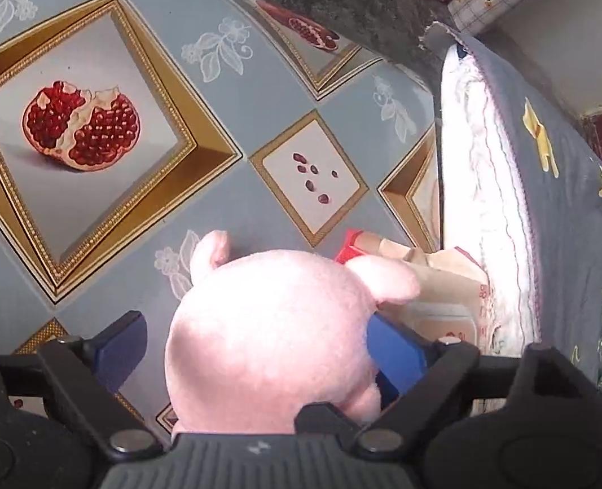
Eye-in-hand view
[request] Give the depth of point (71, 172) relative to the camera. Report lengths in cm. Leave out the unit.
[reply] 18.5
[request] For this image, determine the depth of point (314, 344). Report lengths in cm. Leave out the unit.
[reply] 14.3
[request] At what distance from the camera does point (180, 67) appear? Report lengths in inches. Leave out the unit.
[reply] 8.9
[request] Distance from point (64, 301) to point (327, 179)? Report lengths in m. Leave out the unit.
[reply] 0.176
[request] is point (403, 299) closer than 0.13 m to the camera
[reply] No
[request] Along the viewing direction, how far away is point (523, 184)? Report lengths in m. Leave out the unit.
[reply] 0.282
